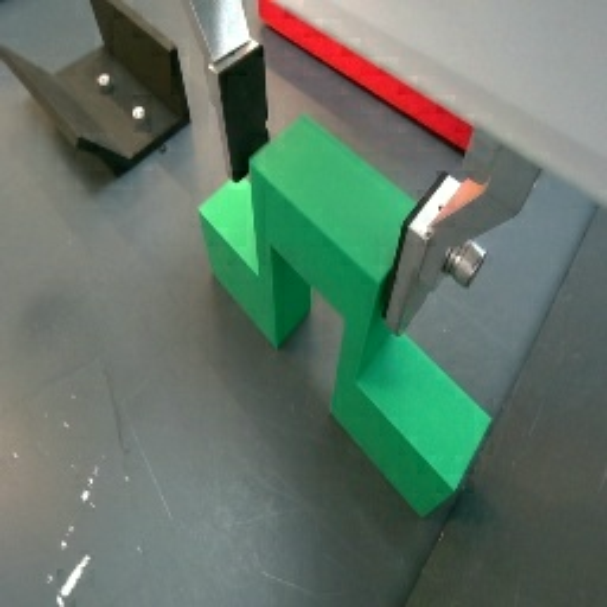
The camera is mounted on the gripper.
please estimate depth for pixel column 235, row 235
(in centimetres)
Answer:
19.4
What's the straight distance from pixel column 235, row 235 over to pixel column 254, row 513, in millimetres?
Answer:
105
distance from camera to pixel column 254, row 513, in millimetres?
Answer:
180
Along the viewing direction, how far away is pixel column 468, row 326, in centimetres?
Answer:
22.4
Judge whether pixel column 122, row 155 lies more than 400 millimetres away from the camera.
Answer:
no
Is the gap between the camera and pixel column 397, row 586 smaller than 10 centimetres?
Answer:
no
